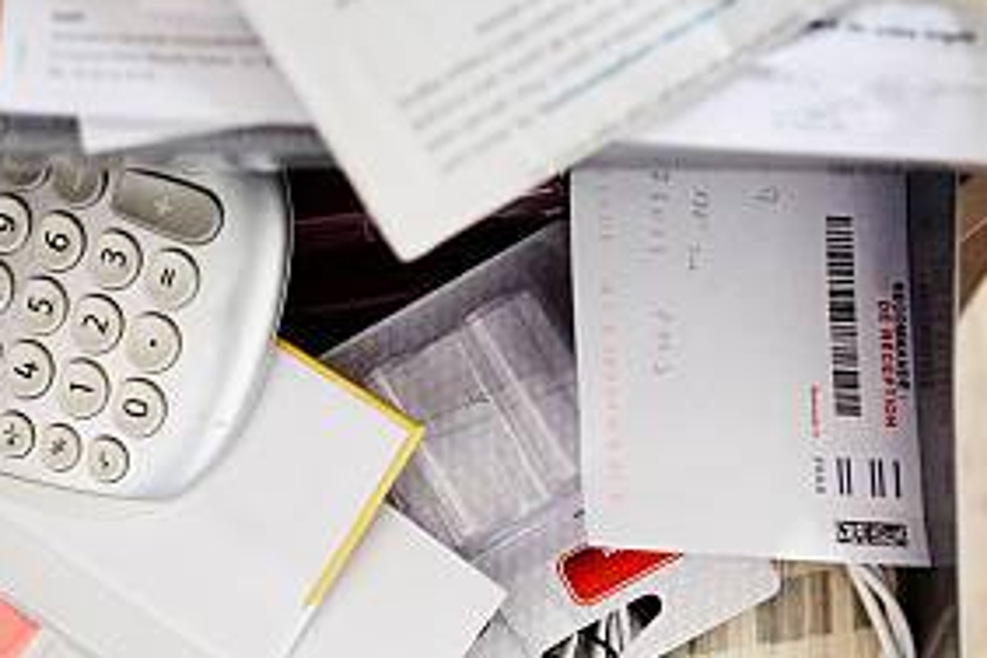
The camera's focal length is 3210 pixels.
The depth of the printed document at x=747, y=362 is 0.905 m.
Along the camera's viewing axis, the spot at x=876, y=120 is 0.768 m out.
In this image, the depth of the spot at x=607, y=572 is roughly 0.924 m.
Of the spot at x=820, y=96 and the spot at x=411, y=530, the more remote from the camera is the spot at x=411, y=530.
